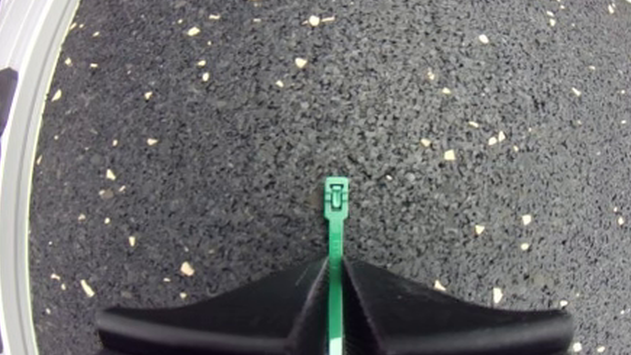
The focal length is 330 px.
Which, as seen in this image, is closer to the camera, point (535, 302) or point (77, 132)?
point (535, 302)

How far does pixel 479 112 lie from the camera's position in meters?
0.121

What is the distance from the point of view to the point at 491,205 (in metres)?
0.115

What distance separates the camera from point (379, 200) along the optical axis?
0.392ft

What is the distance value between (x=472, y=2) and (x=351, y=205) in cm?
11.3

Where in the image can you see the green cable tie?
[334, 239]

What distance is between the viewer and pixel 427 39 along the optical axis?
0.418 ft

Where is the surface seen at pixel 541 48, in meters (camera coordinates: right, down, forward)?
(0.108, -0.063, 0.123)

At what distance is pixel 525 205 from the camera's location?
0.114 metres

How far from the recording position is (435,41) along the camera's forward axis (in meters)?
0.127

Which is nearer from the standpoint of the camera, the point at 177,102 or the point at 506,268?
the point at 506,268

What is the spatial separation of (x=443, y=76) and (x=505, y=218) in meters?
0.063

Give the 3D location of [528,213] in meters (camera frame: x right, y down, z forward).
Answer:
(0.086, 0.015, 0.113)

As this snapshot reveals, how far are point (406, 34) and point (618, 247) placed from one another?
5.72 inches

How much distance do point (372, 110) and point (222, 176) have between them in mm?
63

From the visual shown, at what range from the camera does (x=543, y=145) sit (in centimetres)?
11.7

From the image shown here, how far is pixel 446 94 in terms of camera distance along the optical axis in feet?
0.404
